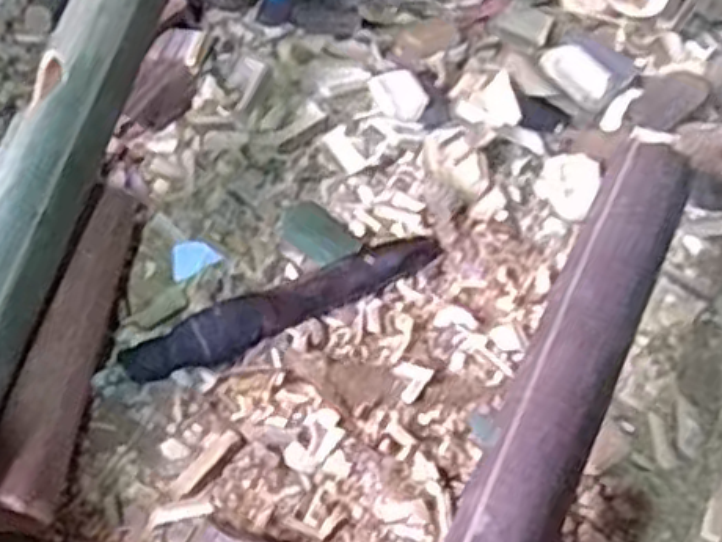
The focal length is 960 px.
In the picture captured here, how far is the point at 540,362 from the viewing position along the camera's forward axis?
0.61 meters

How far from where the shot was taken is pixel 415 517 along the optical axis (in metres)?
0.65

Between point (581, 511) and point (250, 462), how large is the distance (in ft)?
0.75

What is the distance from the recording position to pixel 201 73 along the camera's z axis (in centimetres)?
80.8

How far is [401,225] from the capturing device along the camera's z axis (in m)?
0.75

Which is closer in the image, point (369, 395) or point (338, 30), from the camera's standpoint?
point (369, 395)

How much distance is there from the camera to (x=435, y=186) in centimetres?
76.1

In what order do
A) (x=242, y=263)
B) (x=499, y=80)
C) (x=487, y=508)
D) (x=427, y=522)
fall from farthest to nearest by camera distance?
(x=499, y=80)
(x=242, y=263)
(x=427, y=522)
(x=487, y=508)

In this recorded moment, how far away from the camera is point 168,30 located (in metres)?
0.81

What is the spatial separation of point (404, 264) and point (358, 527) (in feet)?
0.66

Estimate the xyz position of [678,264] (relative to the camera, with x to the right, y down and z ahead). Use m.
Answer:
(0.248, -0.005, 0.769)

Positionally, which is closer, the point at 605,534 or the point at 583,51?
the point at 605,534

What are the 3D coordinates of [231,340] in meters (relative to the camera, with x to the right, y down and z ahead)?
(-0.093, 0.049, 0.677)

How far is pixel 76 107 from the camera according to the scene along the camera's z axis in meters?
0.63

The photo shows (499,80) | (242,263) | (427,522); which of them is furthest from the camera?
(499,80)

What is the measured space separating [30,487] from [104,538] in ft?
0.21

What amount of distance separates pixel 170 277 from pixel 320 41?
25.3 centimetres

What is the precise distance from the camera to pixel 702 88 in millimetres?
844

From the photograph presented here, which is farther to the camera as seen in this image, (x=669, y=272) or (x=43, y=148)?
(x=669, y=272)

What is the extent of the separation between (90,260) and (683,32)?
569 millimetres

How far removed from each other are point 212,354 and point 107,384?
0.250 feet

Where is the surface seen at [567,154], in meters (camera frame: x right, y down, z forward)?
(0.170, -0.096, 0.801)

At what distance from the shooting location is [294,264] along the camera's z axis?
72.3 centimetres
